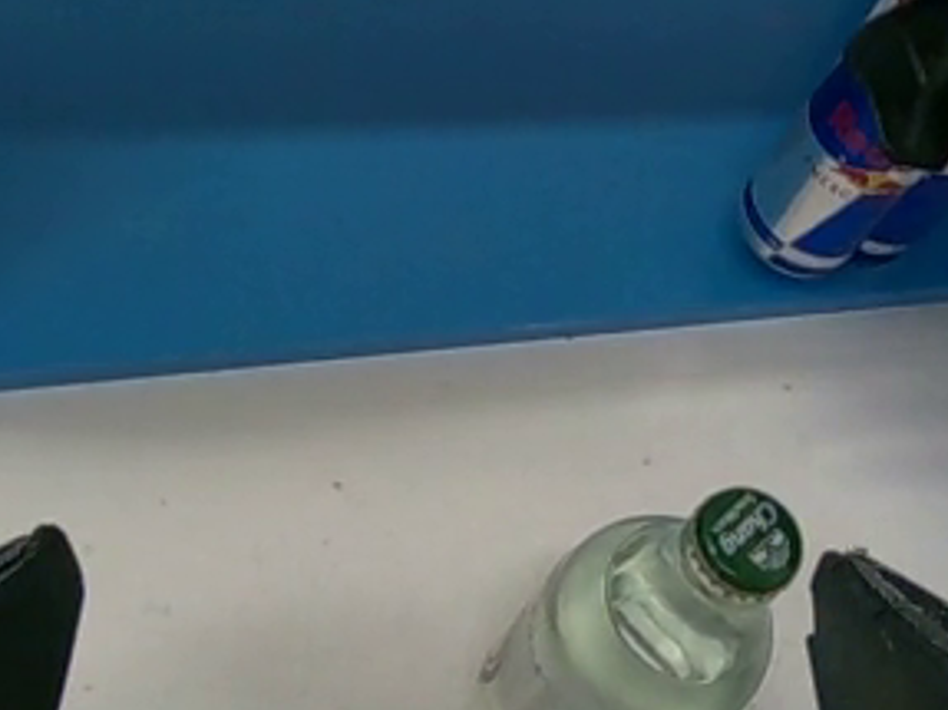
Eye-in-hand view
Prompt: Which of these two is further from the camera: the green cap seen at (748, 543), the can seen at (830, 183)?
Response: the can

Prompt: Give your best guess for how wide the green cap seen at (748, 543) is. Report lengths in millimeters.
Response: 27 mm

